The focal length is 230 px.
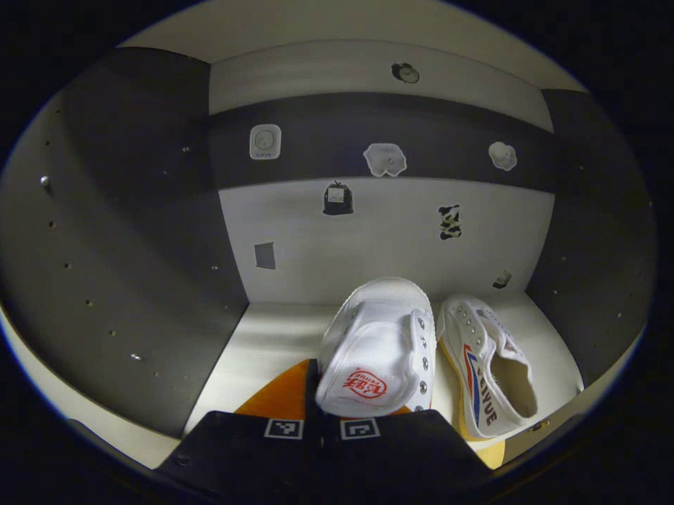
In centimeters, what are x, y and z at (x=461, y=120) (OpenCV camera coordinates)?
(14.9, -17.2, 18.7)

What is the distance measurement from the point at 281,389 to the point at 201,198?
0.22 meters

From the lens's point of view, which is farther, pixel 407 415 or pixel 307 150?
pixel 307 150

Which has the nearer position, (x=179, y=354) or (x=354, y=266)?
(x=179, y=354)

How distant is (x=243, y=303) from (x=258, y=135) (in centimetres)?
26.2

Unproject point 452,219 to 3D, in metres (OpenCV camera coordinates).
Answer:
(0.143, -0.046, 0.248)

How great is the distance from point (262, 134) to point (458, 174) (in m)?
0.23

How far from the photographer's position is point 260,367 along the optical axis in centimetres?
21.7

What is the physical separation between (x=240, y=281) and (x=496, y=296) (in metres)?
0.42

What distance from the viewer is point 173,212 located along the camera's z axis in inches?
6.40

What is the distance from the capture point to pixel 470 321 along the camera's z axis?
0.641ft

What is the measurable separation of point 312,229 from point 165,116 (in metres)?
0.22

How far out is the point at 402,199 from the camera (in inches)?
9.47

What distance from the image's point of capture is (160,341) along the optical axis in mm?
130

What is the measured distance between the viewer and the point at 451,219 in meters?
0.25

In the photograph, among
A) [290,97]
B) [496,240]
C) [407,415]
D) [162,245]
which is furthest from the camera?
[496,240]

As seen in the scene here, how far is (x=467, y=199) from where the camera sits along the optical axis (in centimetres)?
23.4

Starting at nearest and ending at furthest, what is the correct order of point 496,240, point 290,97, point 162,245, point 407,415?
point 407,415, point 162,245, point 290,97, point 496,240

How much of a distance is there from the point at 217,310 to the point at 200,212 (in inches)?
5.20

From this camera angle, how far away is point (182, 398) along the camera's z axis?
13.1 centimetres

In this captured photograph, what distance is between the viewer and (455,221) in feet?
0.82

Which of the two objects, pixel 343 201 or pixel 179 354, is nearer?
pixel 179 354

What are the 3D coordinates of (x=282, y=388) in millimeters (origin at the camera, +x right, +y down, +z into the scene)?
(-27, 80, 94)
